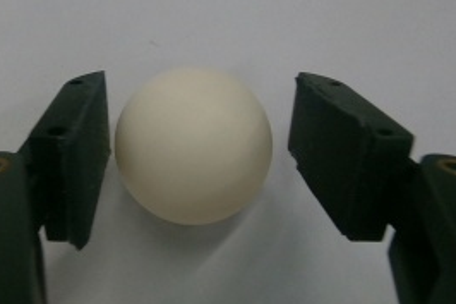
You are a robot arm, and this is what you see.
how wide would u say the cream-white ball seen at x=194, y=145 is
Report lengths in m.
0.035m
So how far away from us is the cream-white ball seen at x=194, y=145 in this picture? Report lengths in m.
0.081m
